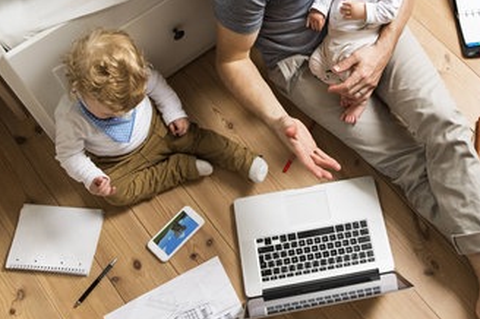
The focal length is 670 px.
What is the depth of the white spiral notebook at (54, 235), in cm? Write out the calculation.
Edge pixels: (13, 236), (98, 243)
Physical span across the view ≈ 19.9 cm
Span in pixels = √((98 − 13)² + (243 − 236)²) = 85 px
Depth = focal length × physical span ÷ span in pixels = 670 × 19.9 ÷ 85 = 156.9 cm
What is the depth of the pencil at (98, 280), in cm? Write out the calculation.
Edge pixels: (117, 258), (75, 307)
Physical span across the view ≈ 14.5 cm
Span in pixels = √((117 − 75)² + (307 − 258)²) = 65 px
Depth = focal length × physical span ÷ span in pixels = 670 × 14.5 ÷ 65 = 149.5 cm
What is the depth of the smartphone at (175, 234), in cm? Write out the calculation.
Edge pixels: (197, 212), (153, 255)
Physical span across the view ≈ 14.2 cm
Span in pixels = √((197 − 153)² + (255 − 212)²) = 62 px
Depth = focal length × physical span ÷ span in pixels = 670 × 14.2 ÷ 62 = 153.5 cm
